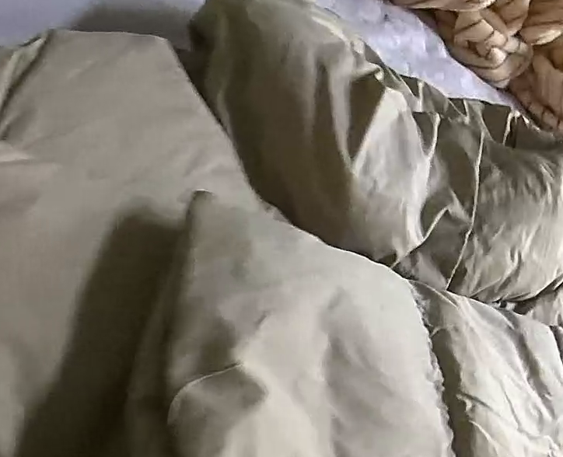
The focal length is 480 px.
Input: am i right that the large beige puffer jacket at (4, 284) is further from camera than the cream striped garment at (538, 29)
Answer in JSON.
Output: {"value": false}
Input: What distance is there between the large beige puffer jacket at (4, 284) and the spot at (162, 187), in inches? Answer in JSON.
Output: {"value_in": 2.1}
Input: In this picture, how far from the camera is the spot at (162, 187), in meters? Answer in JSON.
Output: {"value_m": 0.139}
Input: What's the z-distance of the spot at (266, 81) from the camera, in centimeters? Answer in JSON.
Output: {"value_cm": 16.9}
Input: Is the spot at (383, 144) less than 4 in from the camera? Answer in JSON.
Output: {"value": false}
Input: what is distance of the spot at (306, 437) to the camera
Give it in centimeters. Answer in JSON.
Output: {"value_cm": 9.0}
